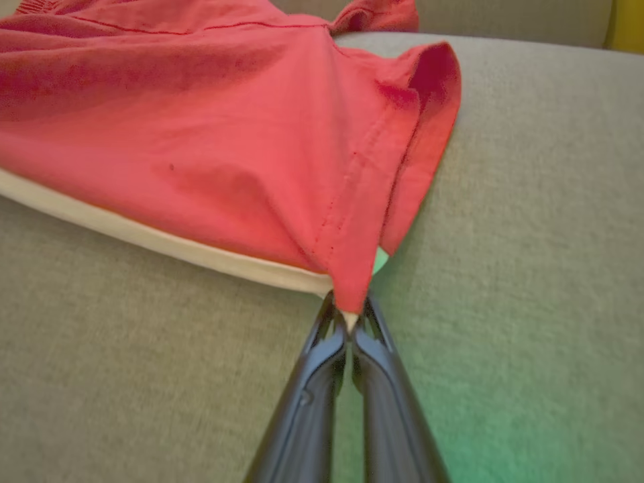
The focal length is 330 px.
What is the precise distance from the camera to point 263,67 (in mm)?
255

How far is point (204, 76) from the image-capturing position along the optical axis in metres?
0.260

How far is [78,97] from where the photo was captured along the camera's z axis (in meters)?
0.268

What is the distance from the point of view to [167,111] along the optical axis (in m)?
0.254

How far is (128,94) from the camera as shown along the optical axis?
269 mm

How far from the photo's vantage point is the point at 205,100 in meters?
0.257

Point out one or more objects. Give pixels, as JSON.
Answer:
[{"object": "garment", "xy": [181, 135]}]
